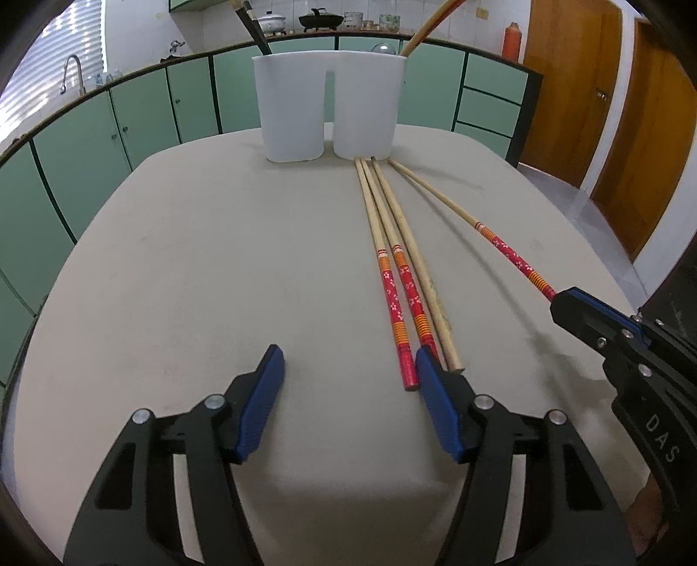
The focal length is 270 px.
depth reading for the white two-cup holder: 0.222 meters.
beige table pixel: [196, 270]
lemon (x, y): Not in this picture.
